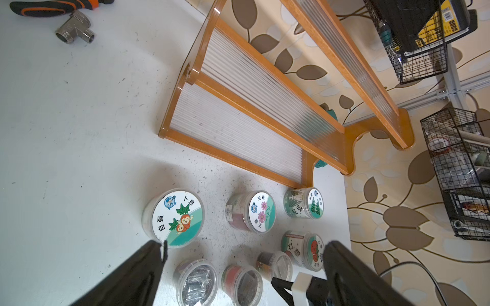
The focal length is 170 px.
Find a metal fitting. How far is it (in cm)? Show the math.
Position in the image: (75, 27)
Edges: (67, 43), (88, 20)
Apparent span = √((88 - 67)² + (43 - 20)²) = 31 px
Actual span ≈ 5.5 cm
Distance from the camera = focal length · actual span / apparent span = 170 · 5.5 / 31 = 30.2 cm
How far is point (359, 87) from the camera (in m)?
0.271
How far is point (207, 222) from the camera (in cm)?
37.5
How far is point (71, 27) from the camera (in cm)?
28.9
